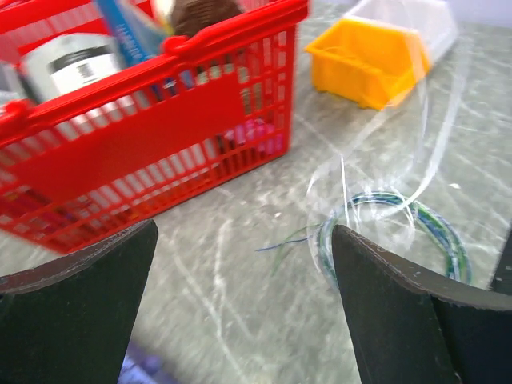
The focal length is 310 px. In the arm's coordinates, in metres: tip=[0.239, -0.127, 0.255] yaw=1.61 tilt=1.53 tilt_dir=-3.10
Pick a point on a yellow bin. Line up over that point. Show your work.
Yellow bin: at (376, 70)
Going straight down, the gripper lands at: (291, 343)
Gap right in the picture ~ 0.159 m
Gap up in the picture ~ 0.363 m
Picture right, in the arm's axes = (cos(yaw), sin(yaw)) = (cos(1.61), sin(1.61)) = (-0.039, 0.999)
Picture up, in the arm's axes = (-sin(yaw), cos(yaw)) = (-0.999, -0.039)
Move = gap right * picture right + gap up * picture up = 0.159 * (-0.039, 0.999) + 0.363 * (-0.999, -0.039) = (-0.369, 0.145) m
Target = tip + move = (0.239, -0.127) + (-0.369, 0.145) = (-0.130, 0.018) m
Length of the move = sqrt((-0.369)**2 + 0.145**2) = 0.396 m
Lined up already (within 0.02 m)? 0.396 >= 0.02, so no
